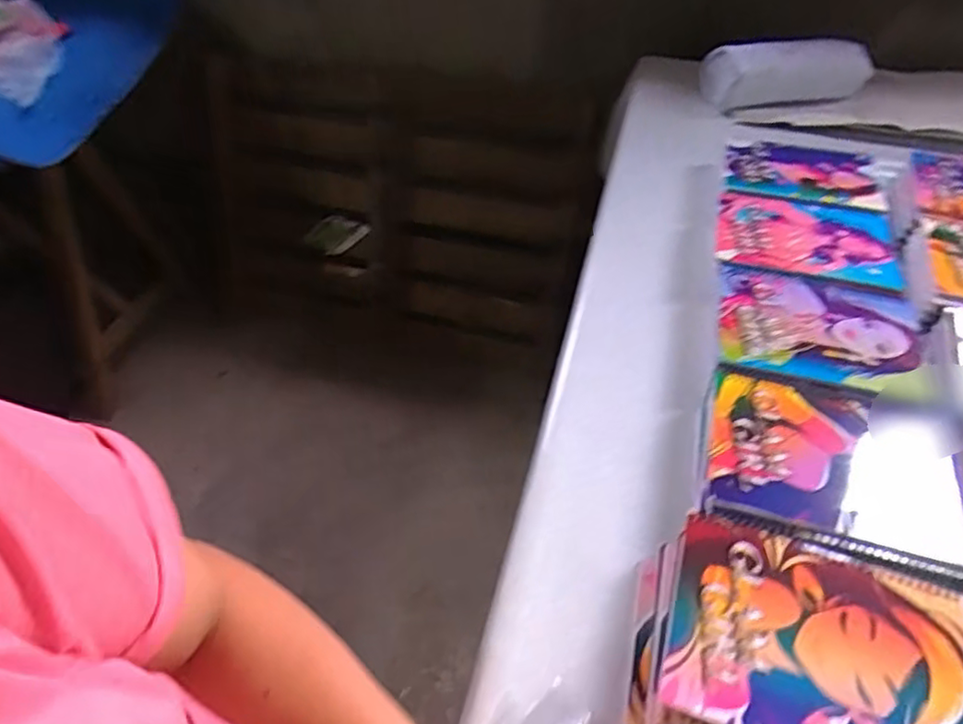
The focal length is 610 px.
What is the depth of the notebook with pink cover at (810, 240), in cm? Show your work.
Edges: (716, 225), (898, 256)
True size ≈ 22.2 cm
Apparent size = √((898 - 716)² + (256 - 225)²) = 185 px
Distance = focal length · true size / apparent size = 610 · 22.2 / 185 = 73.2 cm
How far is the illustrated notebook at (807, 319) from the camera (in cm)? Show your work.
Edges: (718, 312), (922, 349)
True size ≈ 21.4 cm
Apparent size = √((922 - 718)² + (349 - 312)²) = 207 px
Distance = focal length · true size / apparent size = 610 · 21.4 / 207 = 63.1 cm
